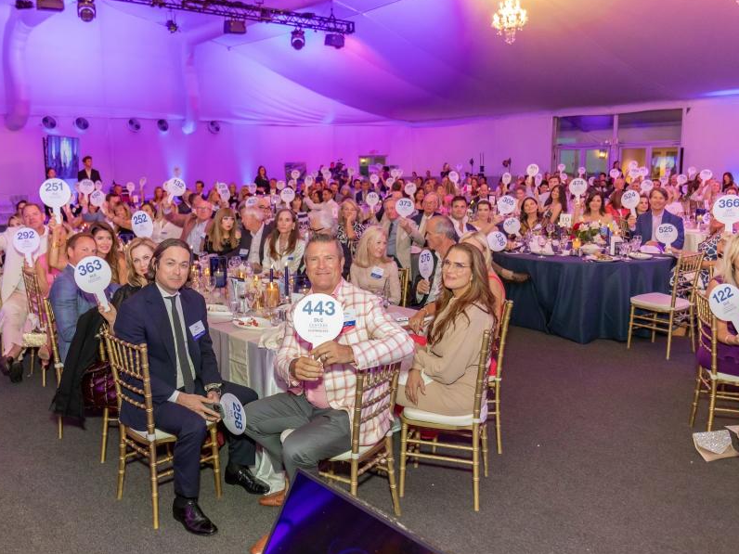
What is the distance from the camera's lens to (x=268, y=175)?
23.3 meters

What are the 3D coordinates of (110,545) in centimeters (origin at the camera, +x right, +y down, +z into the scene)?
(-122, 126, 303)

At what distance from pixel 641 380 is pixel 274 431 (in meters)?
3.37

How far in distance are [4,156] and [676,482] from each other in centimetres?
1871

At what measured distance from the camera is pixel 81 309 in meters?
4.37

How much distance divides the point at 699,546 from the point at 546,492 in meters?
0.75

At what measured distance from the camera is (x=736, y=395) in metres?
4.16

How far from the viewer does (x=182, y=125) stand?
67.3ft

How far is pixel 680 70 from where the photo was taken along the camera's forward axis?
15.5m

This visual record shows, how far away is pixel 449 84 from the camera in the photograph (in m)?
19.1

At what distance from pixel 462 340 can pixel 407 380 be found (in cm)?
43

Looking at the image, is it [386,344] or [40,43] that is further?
[40,43]

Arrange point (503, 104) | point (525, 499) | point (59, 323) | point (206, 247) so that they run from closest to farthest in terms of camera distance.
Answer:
point (525, 499) → point (59, 323) → point (206, 247) → point (503, 104)

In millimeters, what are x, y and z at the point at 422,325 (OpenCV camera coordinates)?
(313, 285, 3877)

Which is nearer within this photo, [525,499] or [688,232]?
[525,499]

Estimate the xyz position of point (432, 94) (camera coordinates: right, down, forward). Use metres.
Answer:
(1.91, -5.60, 20.23)

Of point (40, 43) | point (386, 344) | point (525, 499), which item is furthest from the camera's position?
point (40, 43)

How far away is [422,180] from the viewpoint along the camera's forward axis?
15.5 meters

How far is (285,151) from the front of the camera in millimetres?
23338

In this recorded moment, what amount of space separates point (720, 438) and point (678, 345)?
239 cm

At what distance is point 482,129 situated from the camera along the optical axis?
75.2 feet

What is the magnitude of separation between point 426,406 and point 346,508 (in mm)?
2265

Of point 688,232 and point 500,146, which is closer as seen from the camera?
point 688,232
